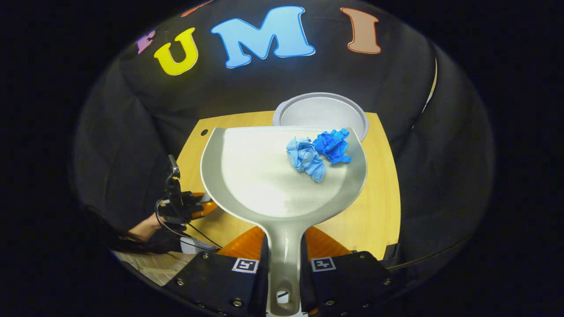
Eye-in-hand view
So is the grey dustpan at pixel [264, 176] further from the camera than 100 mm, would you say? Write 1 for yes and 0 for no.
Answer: 1
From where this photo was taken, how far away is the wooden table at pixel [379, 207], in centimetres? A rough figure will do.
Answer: 36 cm, roughly.
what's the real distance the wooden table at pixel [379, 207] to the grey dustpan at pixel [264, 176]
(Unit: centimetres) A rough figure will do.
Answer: My estimate is 42 cm.
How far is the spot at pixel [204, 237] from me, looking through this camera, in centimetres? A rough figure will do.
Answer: It's about 38 cm away.
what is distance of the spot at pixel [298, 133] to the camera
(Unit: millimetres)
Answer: I'd estimate 200 mm.
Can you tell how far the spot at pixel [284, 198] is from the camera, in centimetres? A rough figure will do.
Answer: Roughly 16 cm.
